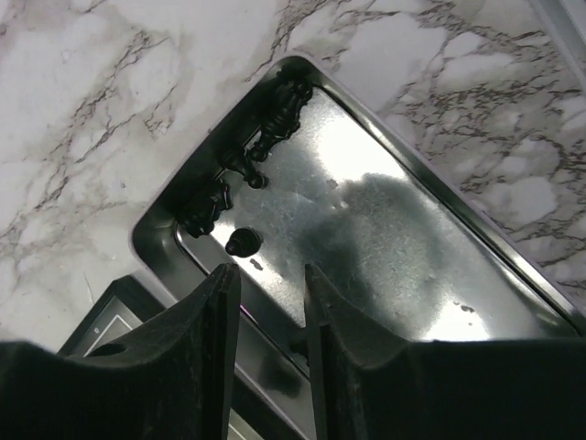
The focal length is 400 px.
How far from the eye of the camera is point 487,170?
7.64 inches

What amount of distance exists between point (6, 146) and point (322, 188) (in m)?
0.199

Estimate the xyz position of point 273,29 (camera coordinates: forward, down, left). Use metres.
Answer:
(0.209, -0.100, 0.010)

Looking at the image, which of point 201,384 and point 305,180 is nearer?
point 201,384

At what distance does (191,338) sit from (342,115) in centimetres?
15.2

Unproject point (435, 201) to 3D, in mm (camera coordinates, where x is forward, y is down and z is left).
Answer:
(198, -9, -70)

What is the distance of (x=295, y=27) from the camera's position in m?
0.207

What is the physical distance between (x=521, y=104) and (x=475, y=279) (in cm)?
8.6

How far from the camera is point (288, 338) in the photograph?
0.214m

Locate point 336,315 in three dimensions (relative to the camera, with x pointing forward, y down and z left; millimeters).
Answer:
(92, 22, -10)

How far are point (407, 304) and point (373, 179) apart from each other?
66mm

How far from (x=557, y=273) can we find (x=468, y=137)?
0.077 meters

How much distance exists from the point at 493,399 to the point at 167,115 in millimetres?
222

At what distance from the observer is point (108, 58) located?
0.227 m

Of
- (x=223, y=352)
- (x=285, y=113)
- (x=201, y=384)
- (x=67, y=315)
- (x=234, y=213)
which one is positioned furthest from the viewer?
(x=67, y=315)

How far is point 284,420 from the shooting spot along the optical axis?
0.216 meters

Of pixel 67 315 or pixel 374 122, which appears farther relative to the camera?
pixel 67 315

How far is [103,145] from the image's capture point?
9.05 inches

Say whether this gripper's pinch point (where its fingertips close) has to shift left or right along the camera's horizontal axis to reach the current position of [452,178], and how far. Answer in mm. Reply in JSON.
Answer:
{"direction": "right", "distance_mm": 87}

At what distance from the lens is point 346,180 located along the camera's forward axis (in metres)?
0.204

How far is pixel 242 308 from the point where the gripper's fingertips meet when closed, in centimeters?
7.7

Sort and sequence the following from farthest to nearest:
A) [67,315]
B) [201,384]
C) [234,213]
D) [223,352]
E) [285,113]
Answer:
[67,315] > [234,213] > [285,113] > [223,352] > [201,384]

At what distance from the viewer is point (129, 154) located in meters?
0.227

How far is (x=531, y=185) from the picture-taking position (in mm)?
191

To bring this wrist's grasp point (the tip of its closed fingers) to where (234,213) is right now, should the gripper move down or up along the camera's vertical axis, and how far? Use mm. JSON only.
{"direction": "up", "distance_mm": 23}

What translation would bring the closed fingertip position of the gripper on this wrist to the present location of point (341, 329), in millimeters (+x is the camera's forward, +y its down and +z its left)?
(-64, 3, -19)
